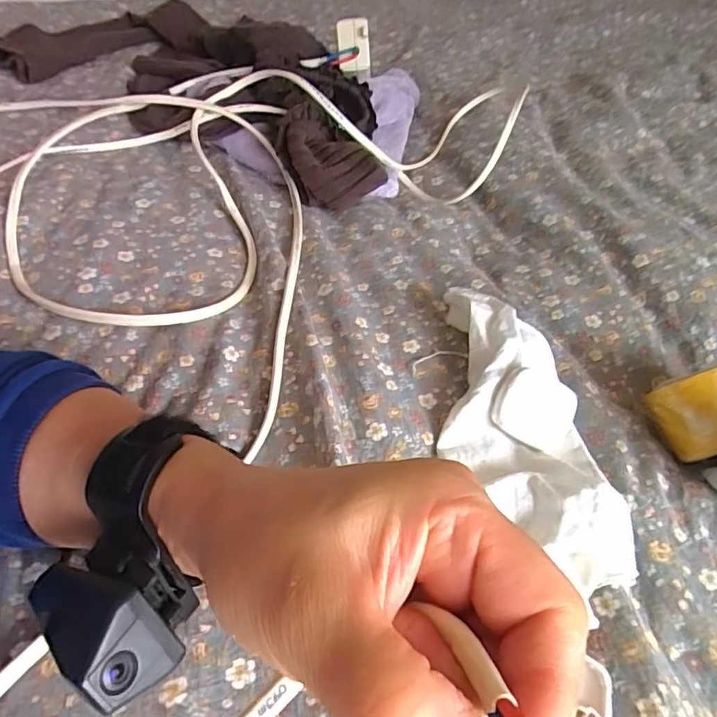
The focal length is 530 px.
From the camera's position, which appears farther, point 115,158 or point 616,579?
point 115,158

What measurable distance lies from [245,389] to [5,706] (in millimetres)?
195

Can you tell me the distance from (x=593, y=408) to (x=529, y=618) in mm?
271

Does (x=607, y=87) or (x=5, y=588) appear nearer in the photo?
(x=5, y=588)

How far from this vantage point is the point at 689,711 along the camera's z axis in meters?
0.262

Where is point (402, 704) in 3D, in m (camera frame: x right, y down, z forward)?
(0.009, 0.070, 0.112)

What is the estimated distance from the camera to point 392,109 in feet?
2.090

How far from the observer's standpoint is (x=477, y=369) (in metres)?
0.366

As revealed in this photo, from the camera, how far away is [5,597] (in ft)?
0.877

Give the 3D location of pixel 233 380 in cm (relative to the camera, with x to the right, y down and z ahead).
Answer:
(-8.4, 1.5, 35.4)

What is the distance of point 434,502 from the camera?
14.2 centimetres

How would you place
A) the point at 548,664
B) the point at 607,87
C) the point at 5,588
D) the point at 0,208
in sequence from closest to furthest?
1. the point at 548,664
2. the point at 5,588
3. the point at 0,208
4. the point at 607,87

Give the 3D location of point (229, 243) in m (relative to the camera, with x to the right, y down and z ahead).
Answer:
(-0.115, -0.102, 0.461)

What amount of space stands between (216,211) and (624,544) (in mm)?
409

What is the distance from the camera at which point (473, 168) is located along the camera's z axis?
57.0cm

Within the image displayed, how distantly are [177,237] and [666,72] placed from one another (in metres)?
0.751

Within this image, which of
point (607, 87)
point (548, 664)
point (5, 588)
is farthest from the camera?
point (607, 87)

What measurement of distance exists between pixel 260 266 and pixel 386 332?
4.92 inches

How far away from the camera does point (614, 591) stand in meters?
0.293

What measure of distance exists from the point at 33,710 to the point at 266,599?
0.175m

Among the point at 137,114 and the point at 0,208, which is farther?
the point at 137,114

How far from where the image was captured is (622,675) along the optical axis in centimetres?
26.8

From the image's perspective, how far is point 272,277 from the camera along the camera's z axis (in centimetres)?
42.5
